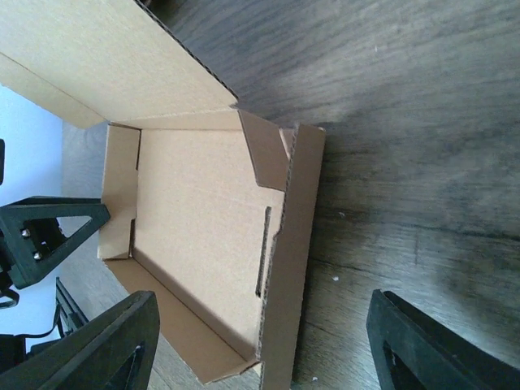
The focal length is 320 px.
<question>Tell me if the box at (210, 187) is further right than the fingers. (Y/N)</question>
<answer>N</answer>
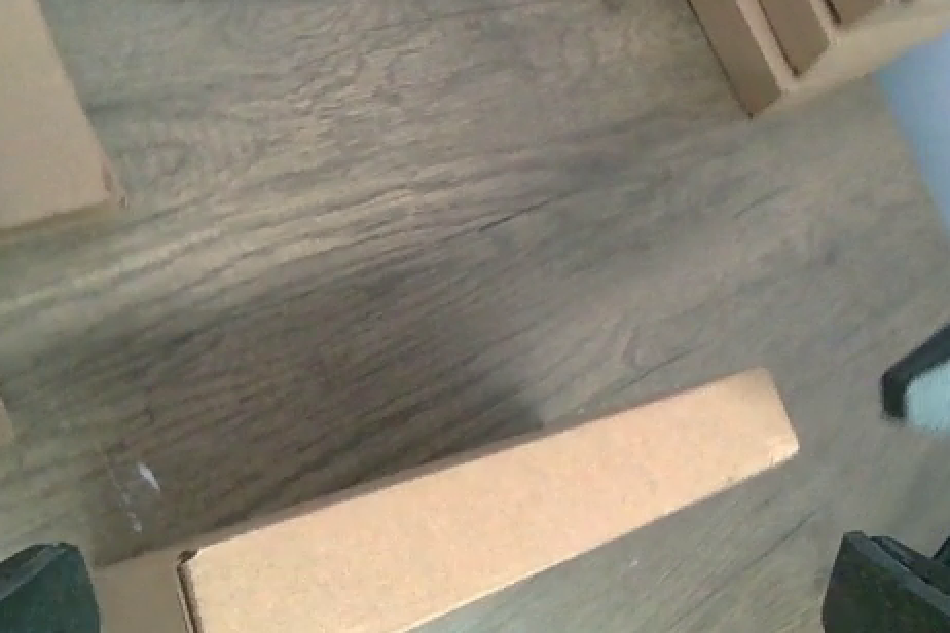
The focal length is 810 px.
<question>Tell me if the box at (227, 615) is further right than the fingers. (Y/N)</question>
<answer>N</answer>
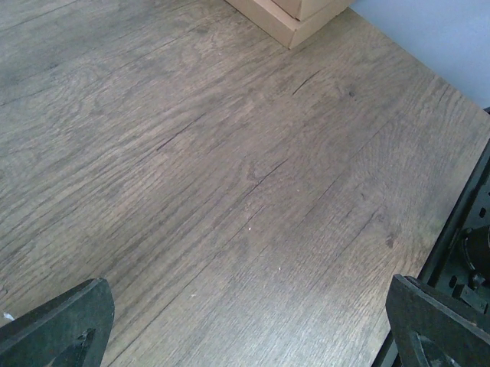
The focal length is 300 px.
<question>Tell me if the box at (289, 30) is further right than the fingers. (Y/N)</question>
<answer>Y</answer>
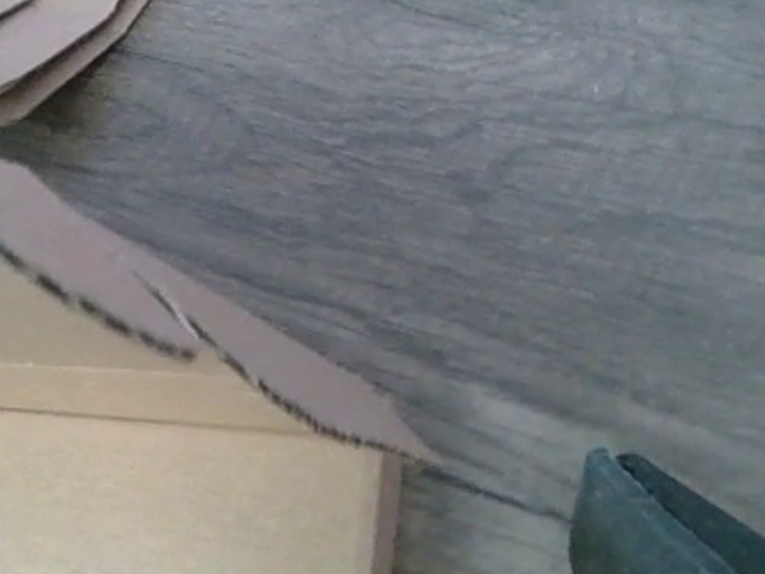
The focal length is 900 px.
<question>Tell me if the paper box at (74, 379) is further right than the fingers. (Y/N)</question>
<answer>N</answer>
